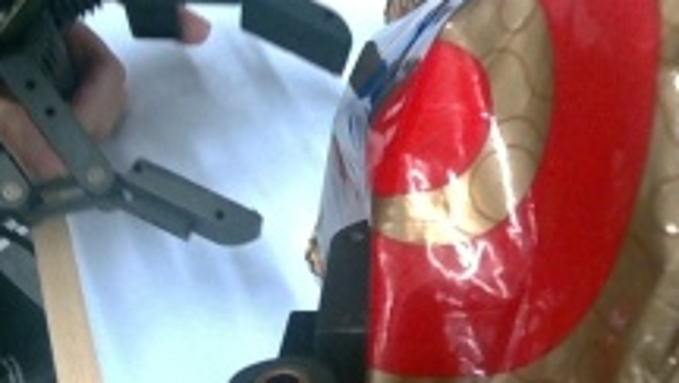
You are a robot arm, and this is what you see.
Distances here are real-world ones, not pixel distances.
- Calculate the distance from point (614, 155) to point (542, 108).
- ~1.0cm
- what depth is point (542, 108) at
- It's 6.9cm away.
- what is distance of point (605, 105) to the camera
- The camera is 6.4cm from point (605, 105).
- Does point (614, 155) fall at a range of less than 10cm from the camera?
- yep
- How far away from the viewer does point (80, 302) sit?
- Approximately 27.3cm.
